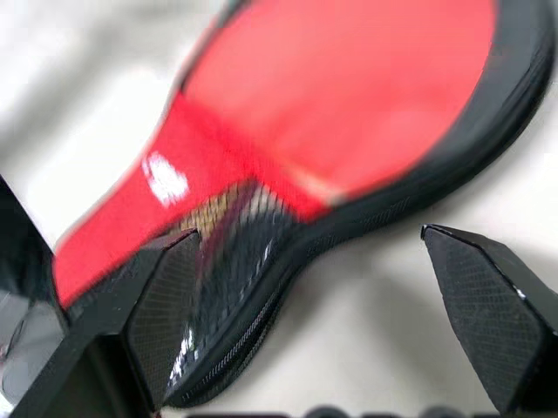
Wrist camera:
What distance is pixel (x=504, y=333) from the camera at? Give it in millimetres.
68 mm
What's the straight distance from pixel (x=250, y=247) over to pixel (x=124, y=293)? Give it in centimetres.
7.0 cm
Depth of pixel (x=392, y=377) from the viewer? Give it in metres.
0.115 m
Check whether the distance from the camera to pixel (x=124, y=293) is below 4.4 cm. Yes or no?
No
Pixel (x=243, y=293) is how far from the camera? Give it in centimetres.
12.7 cm
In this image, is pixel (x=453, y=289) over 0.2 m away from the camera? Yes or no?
No
